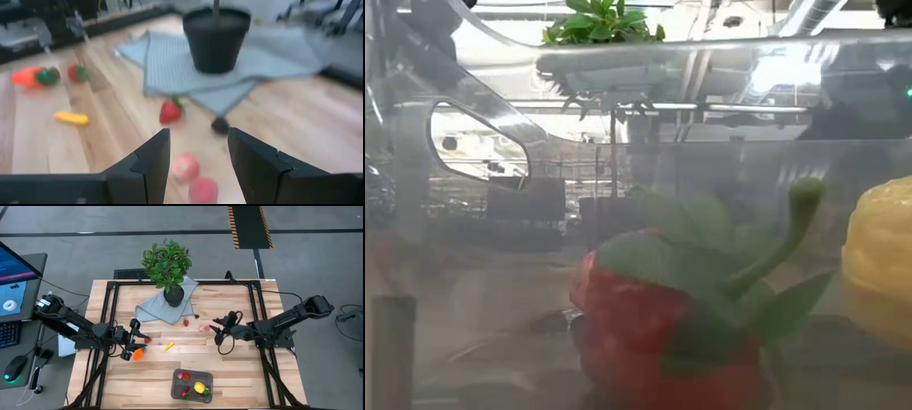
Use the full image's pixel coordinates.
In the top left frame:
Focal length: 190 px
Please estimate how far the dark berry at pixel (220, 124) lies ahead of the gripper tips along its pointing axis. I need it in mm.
The dark berry at pixel (220, 124) is 127 mm ahead.
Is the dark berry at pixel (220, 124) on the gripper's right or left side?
It's right for the dark berry at pixel (220, 124).
